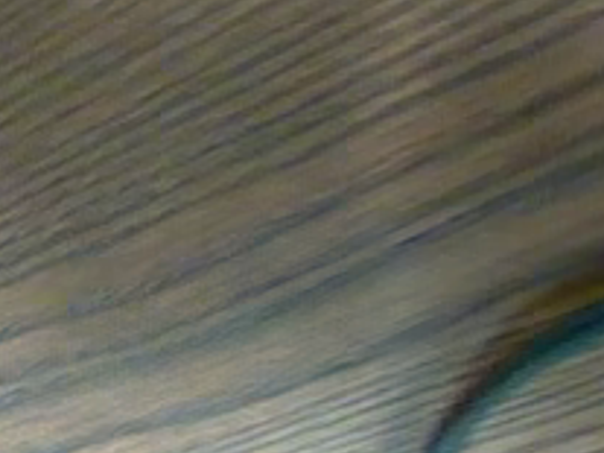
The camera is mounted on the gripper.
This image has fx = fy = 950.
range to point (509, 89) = 4 inches.
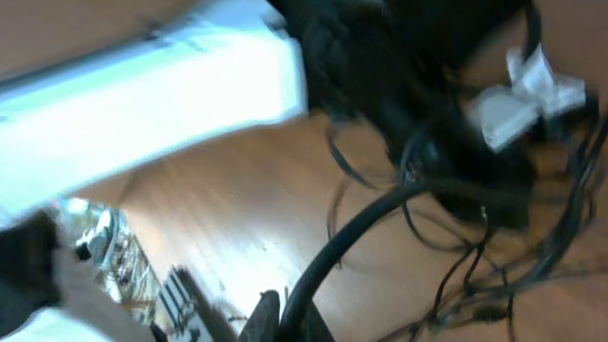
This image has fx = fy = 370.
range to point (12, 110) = 6 inches.
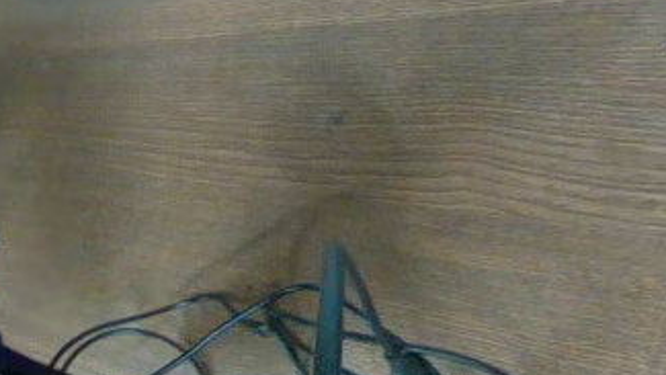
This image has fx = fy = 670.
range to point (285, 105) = 17 inches.
